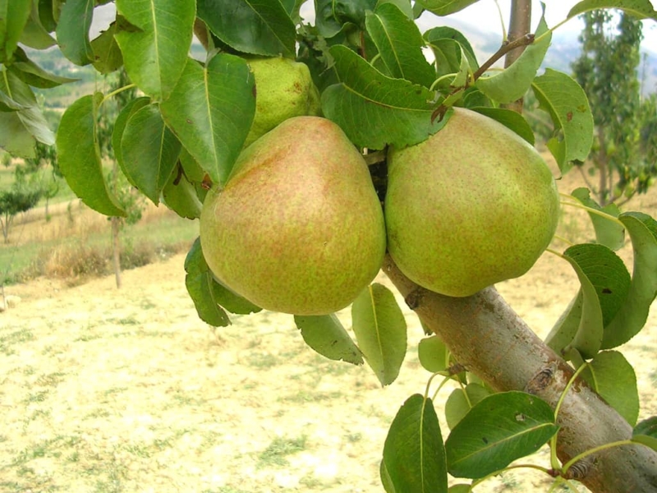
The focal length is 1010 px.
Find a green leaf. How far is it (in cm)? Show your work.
Location: (212, 111)
Edge pixels: (212, 180), (217, 55)
Size in pixels = sqrt((217 - 212)^2 + (180 - 55)^2) = 125 px
Real size: about 5.6 cm
Distance = focal length * real size / size in pixels = 1010 * 5.6 / 125 = 45.2 cm
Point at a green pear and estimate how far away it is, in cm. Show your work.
Location: (296, 220)
Edge pixels: (276, 311), (319, 117)
Size in pixels = sqrt((319 - 276)^2 + (311 - 117)^2) = 199 px
Real size: about 9.1 cm
Distance = focal length * real size / size in pixels = 1010 * 9.1 / 199 = 46.2 cm
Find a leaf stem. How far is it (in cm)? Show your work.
Location: (556, 415)
Edge pixels: (553, 468), (585, 362)
Size in pixels = sqrt((585 - 553)^2 + (468 - 362)^2) = 111 px
Real size: about 5.7 cm
Distance = focal length * real size / size in pixels = 1010 * 5.7 / 111 = 51.9 cm
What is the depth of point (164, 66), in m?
0.424
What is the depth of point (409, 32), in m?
0.468
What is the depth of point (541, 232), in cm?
47.9
